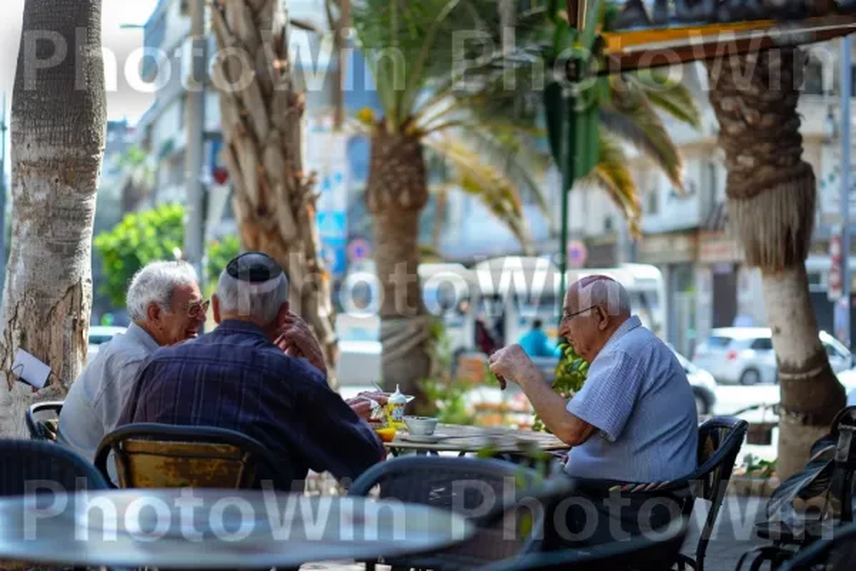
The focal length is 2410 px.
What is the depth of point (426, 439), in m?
9.698
